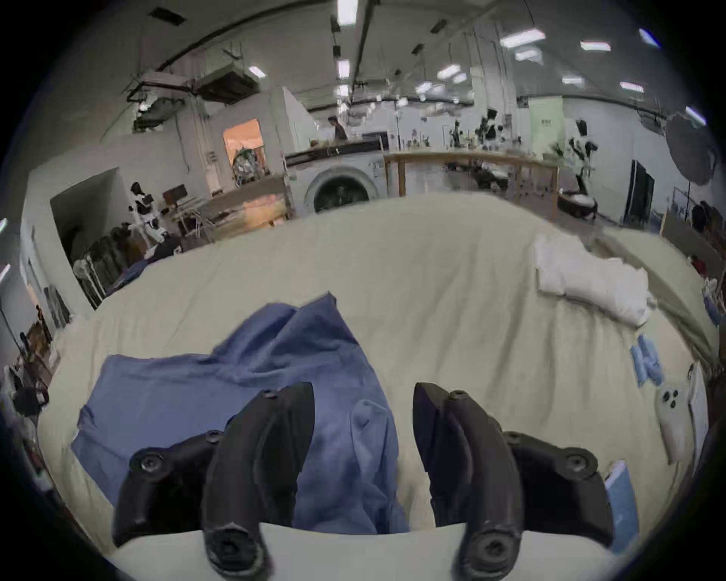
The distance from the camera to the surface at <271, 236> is 0.660m.
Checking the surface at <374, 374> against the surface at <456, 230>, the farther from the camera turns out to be the surface at <456, 230>.
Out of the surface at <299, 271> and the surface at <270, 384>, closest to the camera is the surface at <270, 384>.
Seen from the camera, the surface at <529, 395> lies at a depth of 0.168m.
